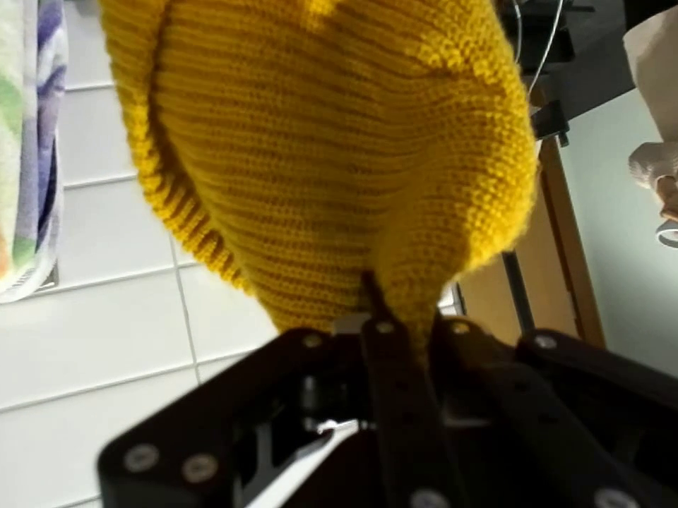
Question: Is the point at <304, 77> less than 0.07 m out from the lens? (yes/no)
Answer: no

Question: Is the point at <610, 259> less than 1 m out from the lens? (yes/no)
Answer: no

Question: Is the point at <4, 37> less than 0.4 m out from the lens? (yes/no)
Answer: yes

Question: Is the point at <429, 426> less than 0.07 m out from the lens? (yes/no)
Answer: no

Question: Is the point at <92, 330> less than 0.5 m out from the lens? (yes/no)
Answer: yes

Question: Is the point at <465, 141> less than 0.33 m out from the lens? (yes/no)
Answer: yes

